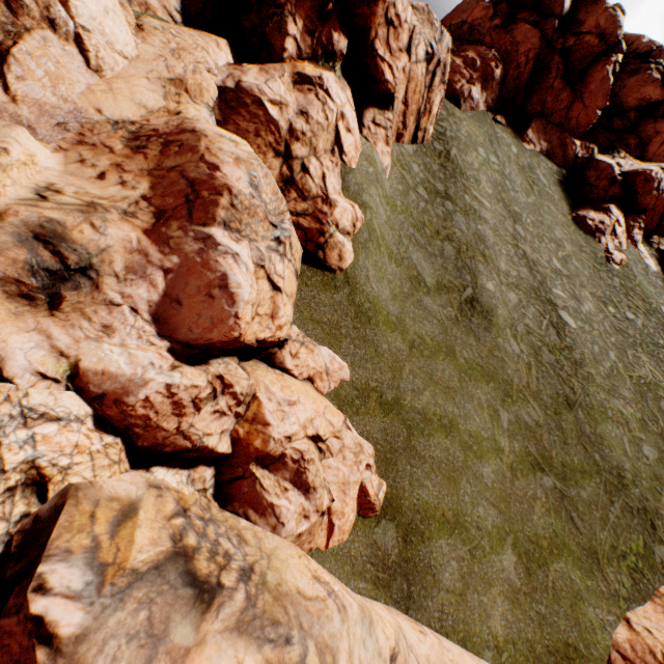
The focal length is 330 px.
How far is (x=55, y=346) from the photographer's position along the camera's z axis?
6406 millimetres

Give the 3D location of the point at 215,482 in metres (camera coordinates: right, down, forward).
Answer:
(-3.03, 3.91, 8.61)

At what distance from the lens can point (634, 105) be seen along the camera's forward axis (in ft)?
120

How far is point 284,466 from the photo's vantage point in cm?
909

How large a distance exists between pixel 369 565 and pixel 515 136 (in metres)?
35.8

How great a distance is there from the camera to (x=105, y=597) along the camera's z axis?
4668 mm

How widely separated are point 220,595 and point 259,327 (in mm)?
5473

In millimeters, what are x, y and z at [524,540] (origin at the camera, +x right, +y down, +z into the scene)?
(7876, 8512, 13586)

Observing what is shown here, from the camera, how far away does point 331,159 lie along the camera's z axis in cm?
1442

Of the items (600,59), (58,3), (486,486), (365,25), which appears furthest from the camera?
(600,59)

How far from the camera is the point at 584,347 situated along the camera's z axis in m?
21.2

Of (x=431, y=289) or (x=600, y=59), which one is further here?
(x=600, y=59)

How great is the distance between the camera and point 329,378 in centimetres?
1173

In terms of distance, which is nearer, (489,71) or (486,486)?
(486,486)

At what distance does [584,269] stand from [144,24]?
31.2m

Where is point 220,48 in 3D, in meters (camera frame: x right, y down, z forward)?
(-4.46, -11.35, 13.28)

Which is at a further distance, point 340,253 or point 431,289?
point 431,289

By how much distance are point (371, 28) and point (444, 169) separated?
881 cm

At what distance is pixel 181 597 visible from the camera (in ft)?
18.0

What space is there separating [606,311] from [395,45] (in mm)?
23166

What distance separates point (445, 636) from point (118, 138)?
57.1 feet

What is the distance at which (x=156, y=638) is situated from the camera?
4.87 m

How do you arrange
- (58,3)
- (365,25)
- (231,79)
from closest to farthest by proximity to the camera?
(58,3) < (231,79) < (365,25)
